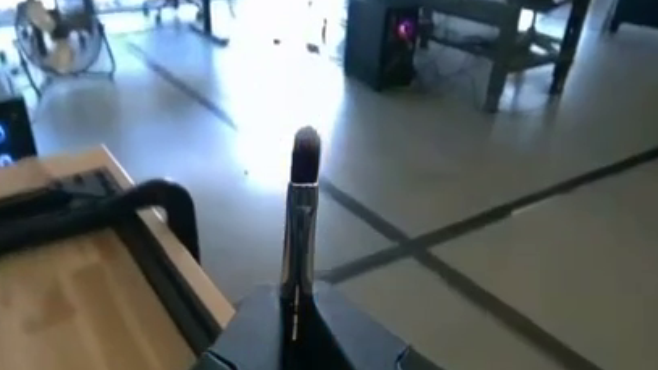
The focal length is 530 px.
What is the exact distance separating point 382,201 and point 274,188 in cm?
44.8

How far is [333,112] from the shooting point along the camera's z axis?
9.825ft

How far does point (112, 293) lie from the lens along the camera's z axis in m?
0.37

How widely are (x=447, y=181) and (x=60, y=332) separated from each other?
2147mm

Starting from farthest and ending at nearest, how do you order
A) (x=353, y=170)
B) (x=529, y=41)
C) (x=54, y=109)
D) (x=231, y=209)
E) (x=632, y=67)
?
(x=632, y=67) > (x=529, y=41) > (x=54, y=109) > (x=353, y=170) > (x=231, y=209)

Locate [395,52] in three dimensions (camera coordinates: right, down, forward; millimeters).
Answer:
(378, -784, 3285)

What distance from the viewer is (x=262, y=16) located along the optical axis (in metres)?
4.56

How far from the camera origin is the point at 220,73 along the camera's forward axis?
3493 millimetres

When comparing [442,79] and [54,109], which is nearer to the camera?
[54,109]

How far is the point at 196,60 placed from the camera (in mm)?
3713

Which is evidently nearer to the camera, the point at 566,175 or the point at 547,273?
the point at 547,273

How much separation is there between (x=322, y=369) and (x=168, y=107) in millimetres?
3033

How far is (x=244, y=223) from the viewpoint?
1.97 meters

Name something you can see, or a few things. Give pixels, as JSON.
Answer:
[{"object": "thin brush", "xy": [301, 199]}]

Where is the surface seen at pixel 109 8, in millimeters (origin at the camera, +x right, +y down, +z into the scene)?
(-1773, -1426, 4127)

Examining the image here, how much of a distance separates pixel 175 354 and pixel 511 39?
305.8 cm

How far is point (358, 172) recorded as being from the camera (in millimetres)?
2394

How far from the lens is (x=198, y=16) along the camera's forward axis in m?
4.61
